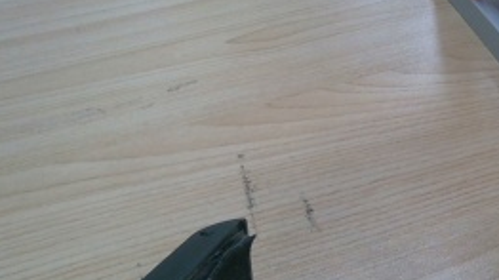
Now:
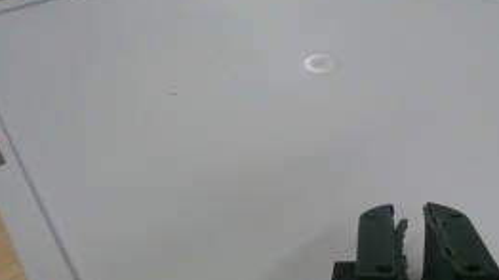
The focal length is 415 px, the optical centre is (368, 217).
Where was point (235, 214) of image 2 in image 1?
out of view
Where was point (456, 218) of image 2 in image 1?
on the gripper
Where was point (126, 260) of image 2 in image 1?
out of view
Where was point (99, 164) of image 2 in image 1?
out of view
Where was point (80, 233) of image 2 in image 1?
out of view
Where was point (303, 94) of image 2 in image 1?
out of view
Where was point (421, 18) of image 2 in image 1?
out of view
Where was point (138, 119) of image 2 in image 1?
out of view
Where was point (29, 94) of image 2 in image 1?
out of view
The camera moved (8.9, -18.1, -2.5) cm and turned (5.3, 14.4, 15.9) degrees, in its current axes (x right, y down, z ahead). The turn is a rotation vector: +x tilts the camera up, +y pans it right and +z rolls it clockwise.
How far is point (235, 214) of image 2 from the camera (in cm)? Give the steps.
Same point in image 1: out of view, so can't triangulate
Depth by eye ≈ 12.4 cm
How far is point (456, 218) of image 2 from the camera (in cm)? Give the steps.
Same point in image 1: it moves with the camera, so can't triangulate
Depth by eye ≈ 9.2 cm
